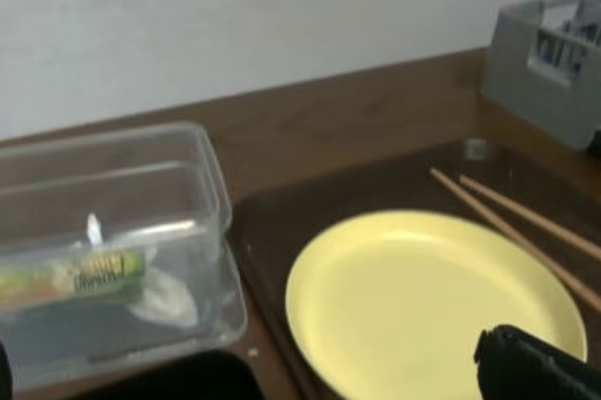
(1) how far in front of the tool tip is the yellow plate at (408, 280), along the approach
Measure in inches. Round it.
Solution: ~9 in
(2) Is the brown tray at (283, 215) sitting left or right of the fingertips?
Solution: right
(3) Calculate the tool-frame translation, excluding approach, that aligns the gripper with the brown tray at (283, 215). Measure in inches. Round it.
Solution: right by 1 in, down by 6 in
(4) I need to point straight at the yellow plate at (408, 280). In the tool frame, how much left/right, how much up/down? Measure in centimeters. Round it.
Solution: right by 12 cm, down by 16 cm
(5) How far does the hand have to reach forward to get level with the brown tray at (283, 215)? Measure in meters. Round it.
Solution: ~0.31 m
